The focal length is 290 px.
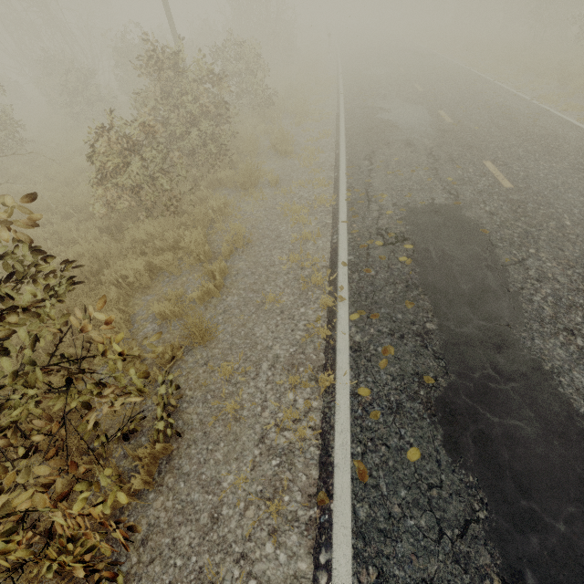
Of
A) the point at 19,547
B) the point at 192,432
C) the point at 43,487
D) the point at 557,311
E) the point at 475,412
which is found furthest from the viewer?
the point at 557,311

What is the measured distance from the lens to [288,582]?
2529 millimetres

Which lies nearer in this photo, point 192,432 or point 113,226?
point 192,432

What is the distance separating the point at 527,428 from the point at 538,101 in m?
14.3

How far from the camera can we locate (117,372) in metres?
4.33

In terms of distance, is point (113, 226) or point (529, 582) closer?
point (529, 582)

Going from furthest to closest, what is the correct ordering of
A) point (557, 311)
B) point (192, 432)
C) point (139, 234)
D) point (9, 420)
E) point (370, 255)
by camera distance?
1. point (139, 234)
2. point (370, 255)
3. point (557, 311)
4. point (192, 432)
5. point (9, 420)

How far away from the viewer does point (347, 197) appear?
280 inches

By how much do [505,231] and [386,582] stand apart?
18.3 feet

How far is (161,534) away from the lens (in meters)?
2.89

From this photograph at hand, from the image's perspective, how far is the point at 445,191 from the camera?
6660 mm

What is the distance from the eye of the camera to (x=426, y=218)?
598cm

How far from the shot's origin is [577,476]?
268cm

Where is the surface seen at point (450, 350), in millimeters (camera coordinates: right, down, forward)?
(2043, 759, 3768)

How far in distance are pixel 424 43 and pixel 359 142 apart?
2805 cm

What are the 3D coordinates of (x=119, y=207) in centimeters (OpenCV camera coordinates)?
(-432, -211, 730)

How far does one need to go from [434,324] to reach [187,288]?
4251mm

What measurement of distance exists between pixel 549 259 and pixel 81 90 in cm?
2042

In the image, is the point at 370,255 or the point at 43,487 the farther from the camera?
the point at 370,255

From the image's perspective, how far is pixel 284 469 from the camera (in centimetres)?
317

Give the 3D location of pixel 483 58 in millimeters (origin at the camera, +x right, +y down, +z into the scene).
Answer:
(12234, -14921, 18688)

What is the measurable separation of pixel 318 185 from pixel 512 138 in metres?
5.91
